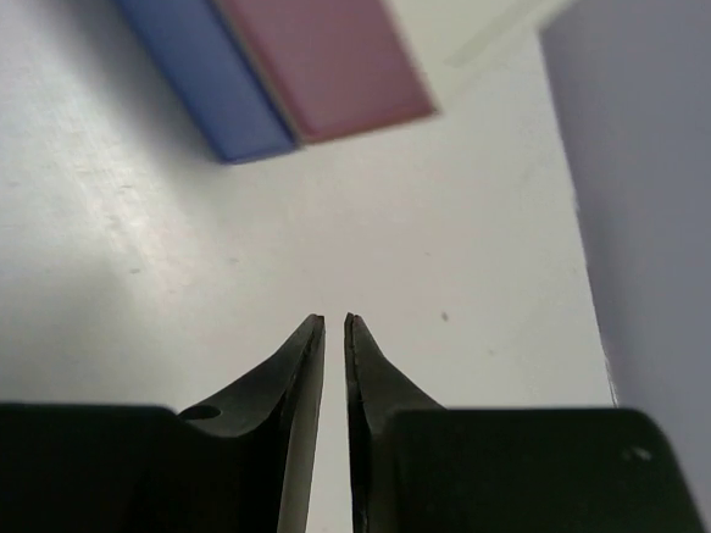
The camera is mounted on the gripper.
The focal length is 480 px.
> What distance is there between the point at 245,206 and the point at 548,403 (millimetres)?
388 mm
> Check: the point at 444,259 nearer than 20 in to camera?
yes
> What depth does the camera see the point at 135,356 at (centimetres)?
24.7 cm
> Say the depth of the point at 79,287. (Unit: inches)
9.0 in
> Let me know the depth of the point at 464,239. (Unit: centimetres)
40.0 cm
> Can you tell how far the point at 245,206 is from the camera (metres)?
0.281 m
